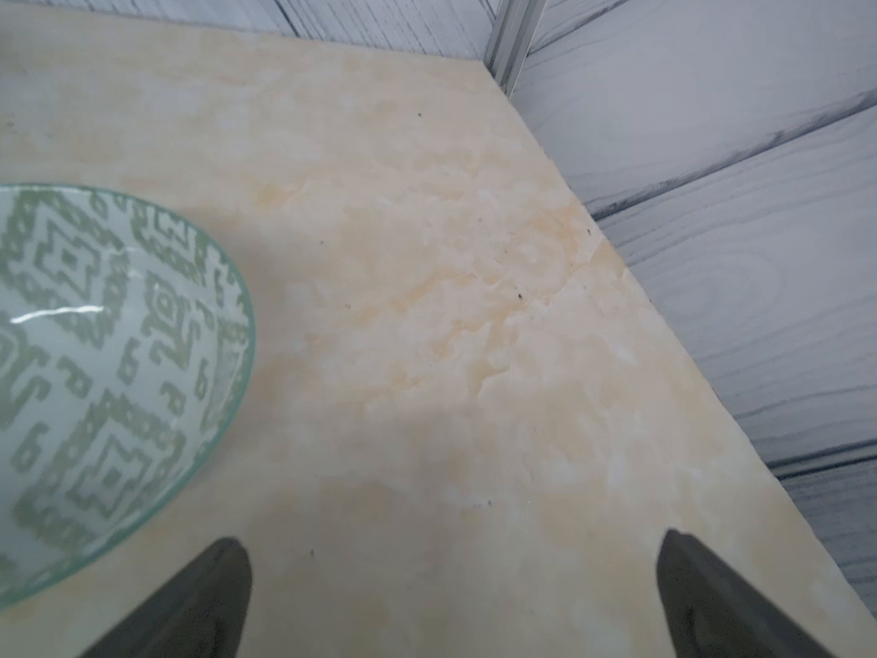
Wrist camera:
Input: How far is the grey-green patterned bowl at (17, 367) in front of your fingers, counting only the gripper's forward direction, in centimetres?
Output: 5.3 cm
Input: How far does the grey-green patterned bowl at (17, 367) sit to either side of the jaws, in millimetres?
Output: 146 mm to the left
